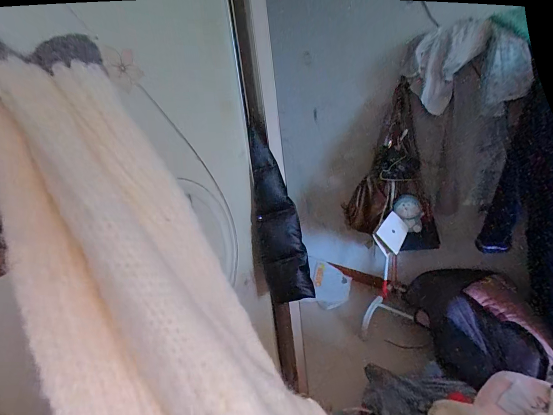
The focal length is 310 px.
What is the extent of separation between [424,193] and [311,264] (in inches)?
35.02

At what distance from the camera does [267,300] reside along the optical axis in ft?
3.308

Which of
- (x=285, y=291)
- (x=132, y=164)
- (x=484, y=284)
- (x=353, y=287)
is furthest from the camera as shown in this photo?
(x=353, y=287)

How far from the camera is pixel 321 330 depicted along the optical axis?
185.7 centimetres

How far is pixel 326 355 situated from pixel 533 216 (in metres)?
1.238

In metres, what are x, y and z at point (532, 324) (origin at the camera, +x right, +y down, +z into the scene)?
(1.048, 0.477, 1.263)

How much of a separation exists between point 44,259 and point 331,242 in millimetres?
1950

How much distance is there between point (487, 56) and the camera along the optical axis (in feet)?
3.905

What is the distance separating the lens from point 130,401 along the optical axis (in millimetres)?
141

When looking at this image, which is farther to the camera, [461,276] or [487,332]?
[461,276]

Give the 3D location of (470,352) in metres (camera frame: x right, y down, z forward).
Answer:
(0.878, 0.656, 1.394)

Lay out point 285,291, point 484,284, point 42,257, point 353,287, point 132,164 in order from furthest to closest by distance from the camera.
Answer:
point 353,287
point 484,284
point 285,291
point 132,164
point 42,257

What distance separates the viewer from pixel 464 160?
146.2cm

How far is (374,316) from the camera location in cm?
177.0

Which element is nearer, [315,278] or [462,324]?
[462,324]

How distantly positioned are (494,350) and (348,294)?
0.887 m

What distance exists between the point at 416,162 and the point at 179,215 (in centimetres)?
156.7

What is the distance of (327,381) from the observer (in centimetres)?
167.5

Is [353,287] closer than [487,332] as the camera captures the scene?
No

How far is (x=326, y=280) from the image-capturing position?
2.139 metres

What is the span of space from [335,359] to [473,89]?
150.5 centimetres

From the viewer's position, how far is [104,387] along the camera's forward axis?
13.6 cm

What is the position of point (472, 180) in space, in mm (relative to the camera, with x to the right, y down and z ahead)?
(940, -131, 1481)
